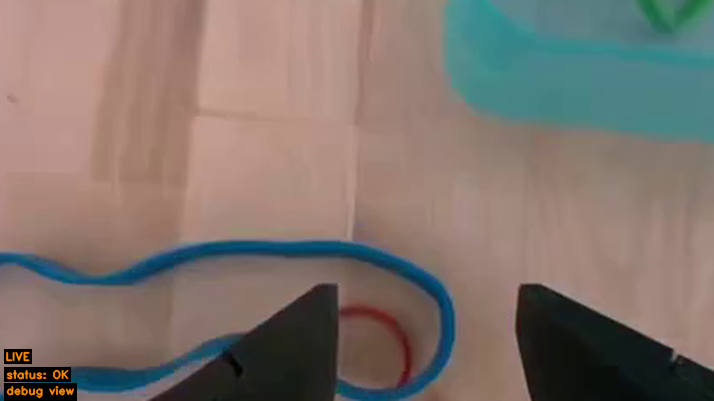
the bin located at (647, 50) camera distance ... 159 mm
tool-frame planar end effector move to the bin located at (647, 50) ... 68 mm right and 42 mm up
